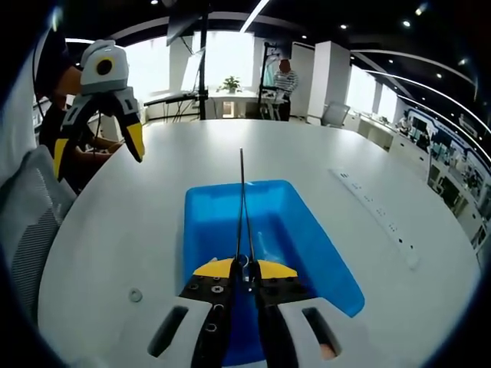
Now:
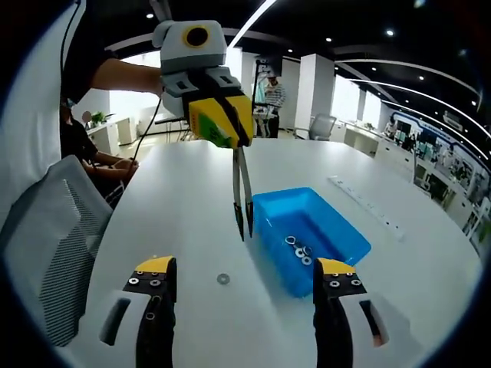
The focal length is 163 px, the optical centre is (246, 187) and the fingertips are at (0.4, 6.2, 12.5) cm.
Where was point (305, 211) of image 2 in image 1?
[279, 215]
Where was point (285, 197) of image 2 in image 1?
[247, 192]
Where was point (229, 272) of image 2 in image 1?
[143, 287]
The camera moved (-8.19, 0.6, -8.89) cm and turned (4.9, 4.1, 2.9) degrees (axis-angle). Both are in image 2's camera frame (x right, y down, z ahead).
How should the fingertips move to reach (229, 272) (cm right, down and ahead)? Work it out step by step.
Same point in image 1: (143, 287)
Lens distortion: too large to triangulate
Depth by eye ≈ 19.0 cm
Right of the camera ≈ -2.2 cm
Down from the camera ≈ 11.0 cm
Offset = (right, down, depth) − fingertips = (-2.2, 11.0, 19.0) − (0.4, 6.2, 12.5) = (-2.6, 4.8, 6.5) cm
Between the fingers? no
